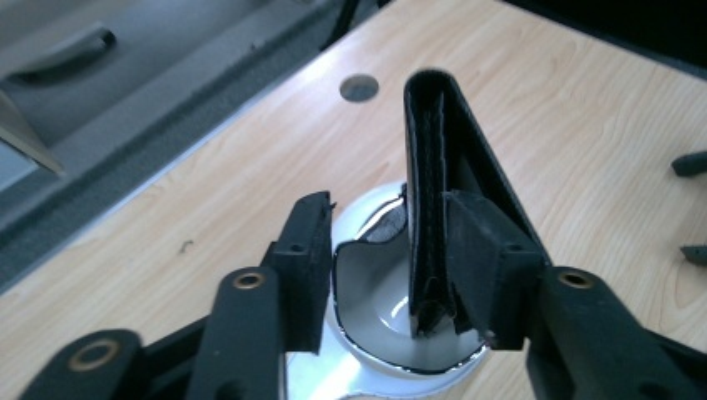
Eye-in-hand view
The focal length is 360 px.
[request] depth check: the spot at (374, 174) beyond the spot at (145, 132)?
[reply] No
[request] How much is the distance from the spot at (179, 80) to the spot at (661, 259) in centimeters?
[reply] Roughly 149.9 centimeters in a straight line.
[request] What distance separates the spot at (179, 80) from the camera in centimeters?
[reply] Its depth is about 137.1 centimeters.
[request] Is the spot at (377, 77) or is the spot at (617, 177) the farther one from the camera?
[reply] The spot at (377, 77), it's more distant.
